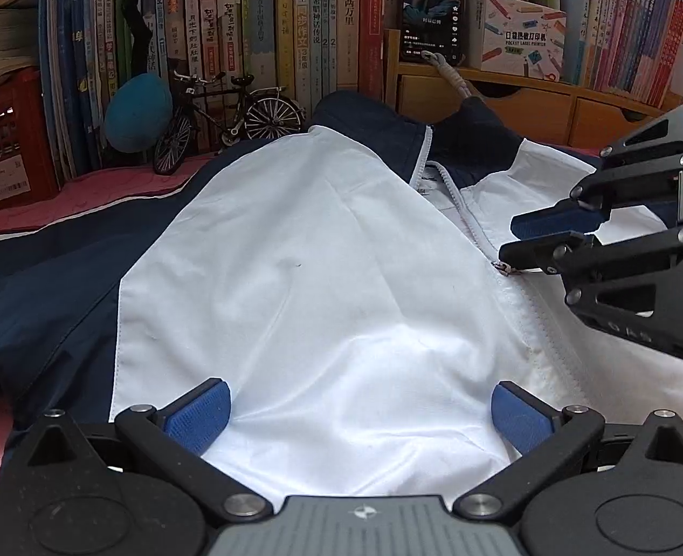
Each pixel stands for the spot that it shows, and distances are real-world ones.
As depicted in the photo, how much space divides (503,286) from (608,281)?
0.070 m

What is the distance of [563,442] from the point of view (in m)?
0.072

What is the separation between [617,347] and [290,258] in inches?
6.30

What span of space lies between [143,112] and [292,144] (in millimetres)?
166

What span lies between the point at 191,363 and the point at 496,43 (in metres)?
0.429

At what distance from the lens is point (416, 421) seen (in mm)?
127

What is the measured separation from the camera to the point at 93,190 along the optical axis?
0.329 m

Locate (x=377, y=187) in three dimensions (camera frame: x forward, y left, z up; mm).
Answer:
(231, -20, 52)

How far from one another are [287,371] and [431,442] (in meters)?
0.060

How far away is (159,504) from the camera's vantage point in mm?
54

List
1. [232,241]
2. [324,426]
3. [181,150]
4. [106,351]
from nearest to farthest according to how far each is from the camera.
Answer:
[324,426] < [106,351] < [232,241] < [181,150]

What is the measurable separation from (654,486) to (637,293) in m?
0.080

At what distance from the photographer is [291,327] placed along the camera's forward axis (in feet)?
0.537

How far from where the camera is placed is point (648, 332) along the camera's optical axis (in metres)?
0.099

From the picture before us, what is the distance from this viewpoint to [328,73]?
1.303ft

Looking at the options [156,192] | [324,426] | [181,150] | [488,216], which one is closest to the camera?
[324,426]

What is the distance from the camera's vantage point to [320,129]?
0.902 feet

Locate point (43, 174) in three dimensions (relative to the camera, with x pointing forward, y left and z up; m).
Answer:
(0.321, 0.305, 0.107)

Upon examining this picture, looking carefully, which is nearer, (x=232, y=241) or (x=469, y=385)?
(x=469, y=385)

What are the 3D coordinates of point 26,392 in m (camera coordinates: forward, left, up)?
(0.120, 0.126, -0.044)

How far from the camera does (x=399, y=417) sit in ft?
0.418
